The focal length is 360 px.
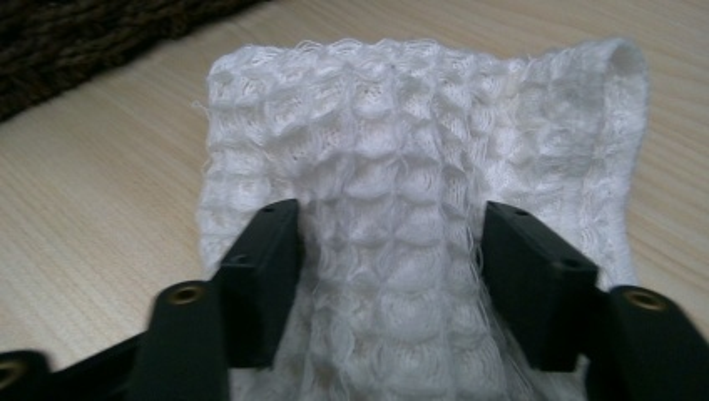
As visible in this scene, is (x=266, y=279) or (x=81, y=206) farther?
(x=81, y=206)

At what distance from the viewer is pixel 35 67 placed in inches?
5.12

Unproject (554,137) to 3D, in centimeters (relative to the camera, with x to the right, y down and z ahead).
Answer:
(5.5, -1.7, 10.0)

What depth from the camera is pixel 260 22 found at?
6.40 inches

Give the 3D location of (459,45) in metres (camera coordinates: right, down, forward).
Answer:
(0.047, -0.069, 0.161)

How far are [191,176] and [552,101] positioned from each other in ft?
0.380

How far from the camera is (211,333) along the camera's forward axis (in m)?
0.054

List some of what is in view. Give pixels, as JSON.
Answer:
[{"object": "white waffle-weave cloth", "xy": [418, 151]}]

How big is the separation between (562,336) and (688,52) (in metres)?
0.177

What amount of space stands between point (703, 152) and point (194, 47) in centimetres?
20.8

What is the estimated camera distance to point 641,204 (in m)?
0.127

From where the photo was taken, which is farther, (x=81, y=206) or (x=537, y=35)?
(x=537, y=35)

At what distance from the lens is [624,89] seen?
0.324 feet

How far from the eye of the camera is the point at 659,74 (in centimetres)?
15.8

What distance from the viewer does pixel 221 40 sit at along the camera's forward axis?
6.16 inches

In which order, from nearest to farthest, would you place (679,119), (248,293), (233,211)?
(248,293) → (233,211) → (679,119)

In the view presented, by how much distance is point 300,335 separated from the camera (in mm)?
84

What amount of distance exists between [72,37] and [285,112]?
0.329ft
